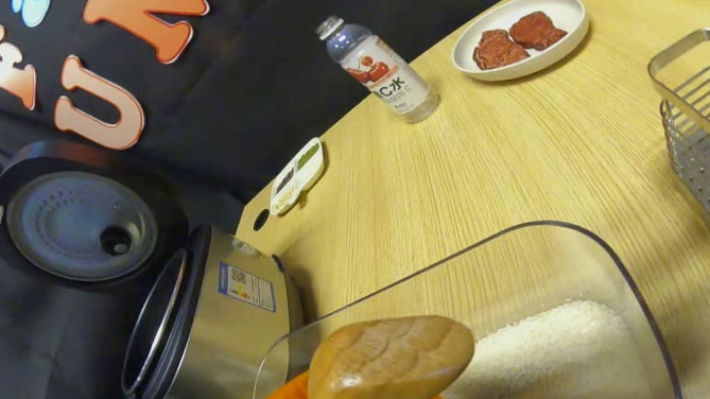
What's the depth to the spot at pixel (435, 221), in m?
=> 0.311 meters
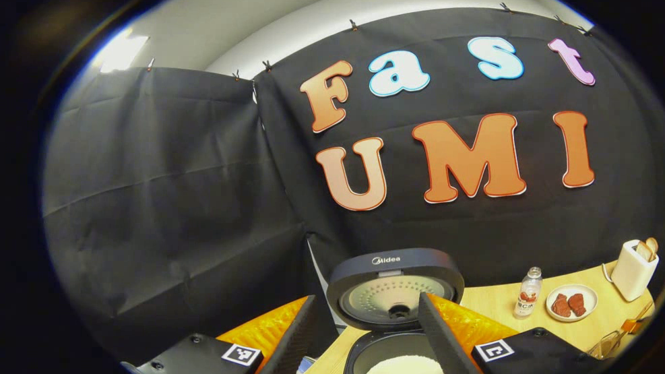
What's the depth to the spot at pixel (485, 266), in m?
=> 0.570 meters
